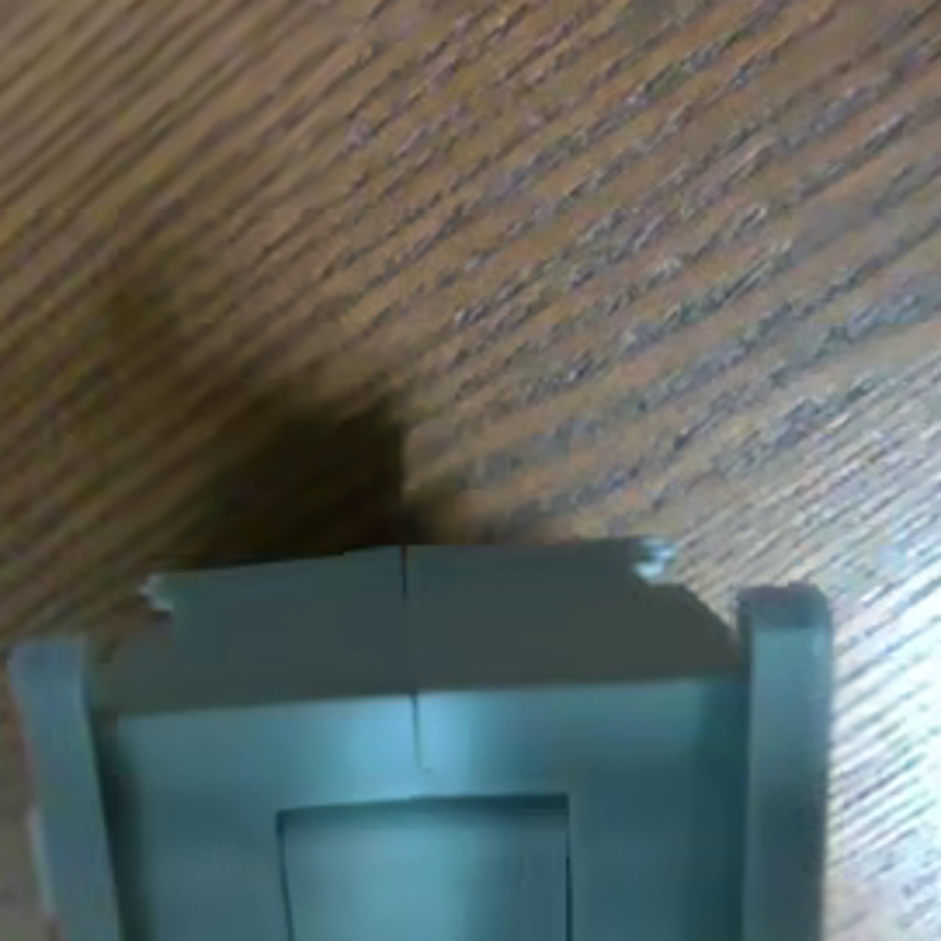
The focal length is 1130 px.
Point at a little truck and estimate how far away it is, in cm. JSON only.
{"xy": [414, 897], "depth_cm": 7.1}
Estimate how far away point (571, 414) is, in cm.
12.3
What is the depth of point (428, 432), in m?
0.124
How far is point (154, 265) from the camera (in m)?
0.121
